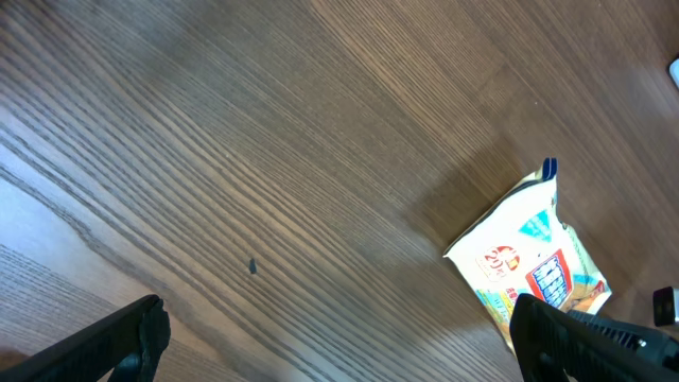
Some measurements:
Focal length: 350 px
Looking through the camera, the shared snack bag seen at (517, 255) is about 33 centimeters away.
Measured left/right from the fingertips, the shared snack bag seen at (517, 255) sits 17 centimeters right.
